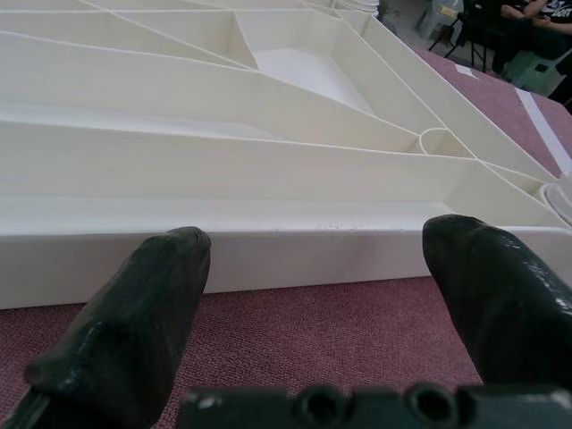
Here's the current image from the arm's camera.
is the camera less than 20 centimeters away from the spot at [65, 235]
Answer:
yep
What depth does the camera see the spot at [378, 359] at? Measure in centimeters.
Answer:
about 13.2 centimeters
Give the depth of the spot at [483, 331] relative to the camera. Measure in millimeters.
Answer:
about 73 millimeters
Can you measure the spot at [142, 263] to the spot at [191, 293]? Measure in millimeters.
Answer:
about 16 millimeters
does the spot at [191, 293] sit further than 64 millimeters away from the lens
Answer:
yep
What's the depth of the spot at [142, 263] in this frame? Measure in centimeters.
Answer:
about 7.0 centimeters
